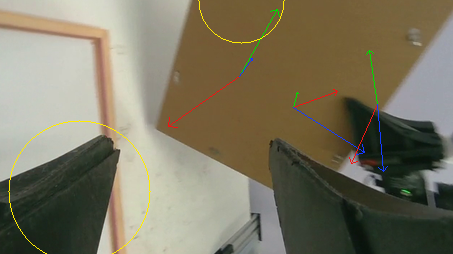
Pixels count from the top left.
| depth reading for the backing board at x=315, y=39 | 409 mm. |
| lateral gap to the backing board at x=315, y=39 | Right by 153 mm. |
